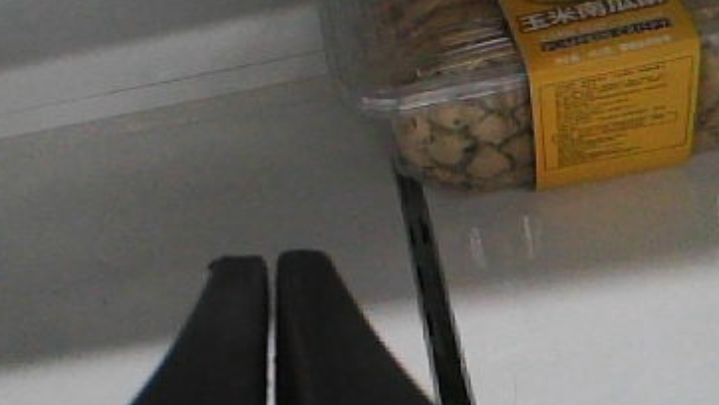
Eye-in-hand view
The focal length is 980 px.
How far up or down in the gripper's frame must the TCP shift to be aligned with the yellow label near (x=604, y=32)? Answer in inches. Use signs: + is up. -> -2.6
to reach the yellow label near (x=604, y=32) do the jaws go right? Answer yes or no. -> Yes
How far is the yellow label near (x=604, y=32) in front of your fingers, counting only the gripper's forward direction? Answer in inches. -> 11.9
